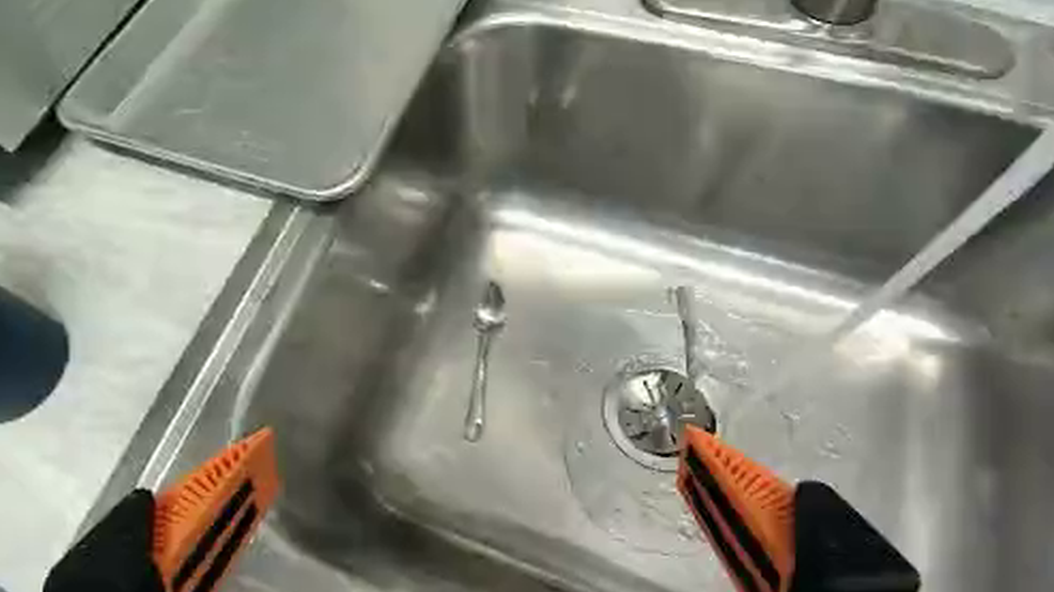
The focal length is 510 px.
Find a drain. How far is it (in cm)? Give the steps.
Pixel: (651, 404)
Edge pixels: (616, 445), (689, 380)
Size in the image = √((689 - 616)² + (445 - 380)²) = 98 px
Real size ≈ 9.7 cm
Distance = focal length × real size / size in the image = 510 × 9.7 / 98 = 50.5 cm
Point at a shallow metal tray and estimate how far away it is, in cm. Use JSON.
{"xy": [274, 58], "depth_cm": 38.5}
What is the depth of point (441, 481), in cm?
46.7
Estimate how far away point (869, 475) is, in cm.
44.8
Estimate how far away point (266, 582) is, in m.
0.255
